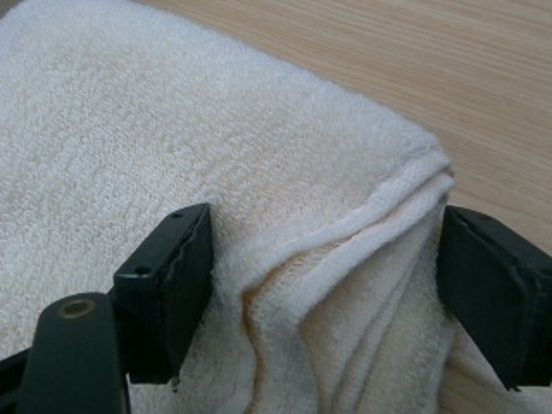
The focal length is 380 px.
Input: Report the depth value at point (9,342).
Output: It's about 9.2 centimeters away.
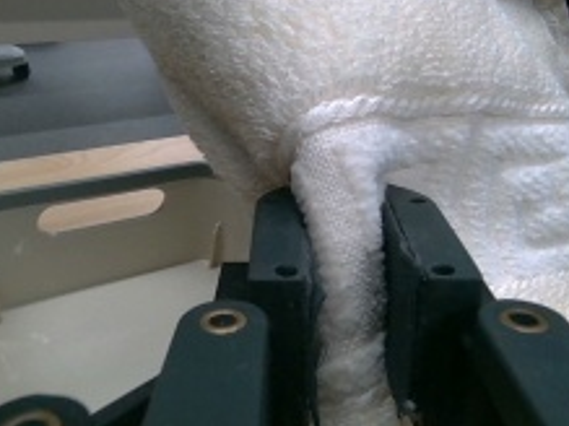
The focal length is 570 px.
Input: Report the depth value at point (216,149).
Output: It's about 11.7 centimeters away.
